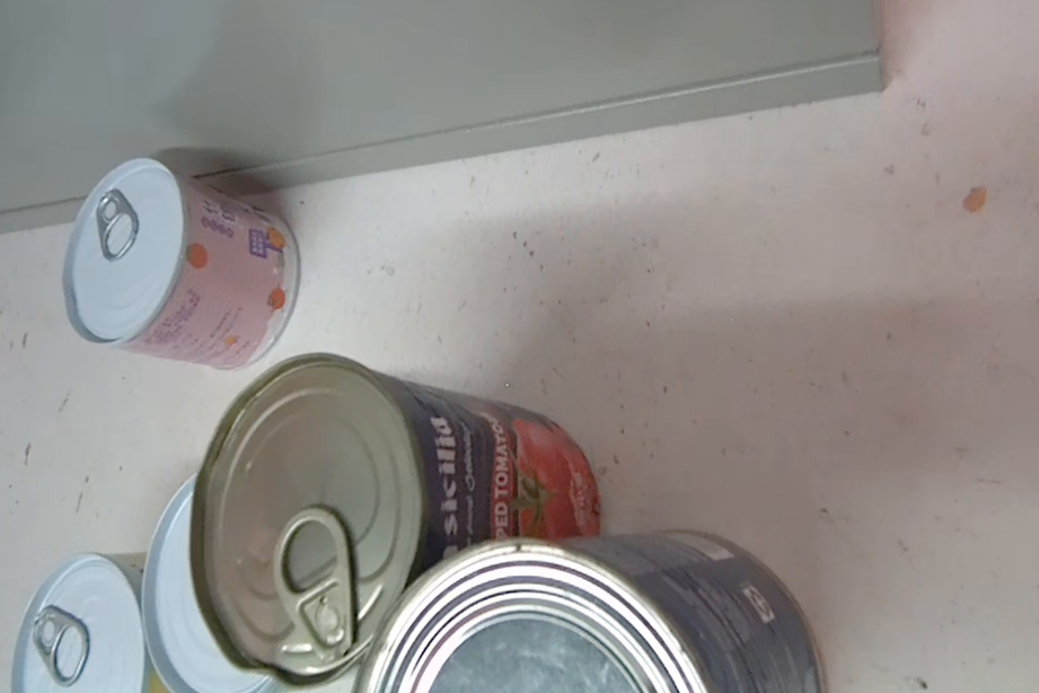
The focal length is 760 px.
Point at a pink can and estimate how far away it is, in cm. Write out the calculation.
Pixel: (179, 268)
Edge pixels: (162, 357), (200, 184)
Apparent size = √((200 - 162)² + (357 - 184)²) = 177 px
Real size ≈ 6.9 cm
Distance from the camera = focal length · real size / apparent size = 760 · 6.9 / 177 = 29.6 cm
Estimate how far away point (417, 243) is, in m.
0.324
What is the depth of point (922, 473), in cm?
22.4
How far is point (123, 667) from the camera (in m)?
0.268
